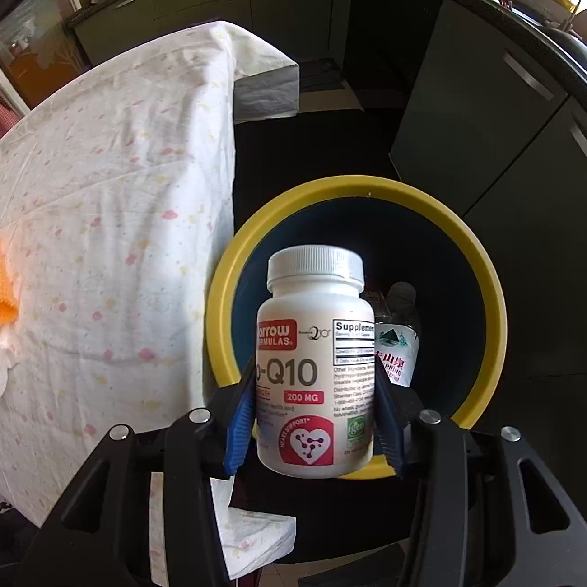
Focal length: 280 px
Which way along the image's horizontal axis does the white supplement bottle need to go to meet the yellow-rimmed bin located at column 493, row 289? Choose left or right.
(A) right
(B) left
A
Suppose the white supplement bottle doesn't move. Would the yellow-rimmed bin located at column 493, row 289 have to travel farther from the camera or closer to the camera to reach it?
(A) farther
(B) closer
B
Is the white supplement bottle too wide for a 9 centimeters grip?
(A) Yes
(B) No
B
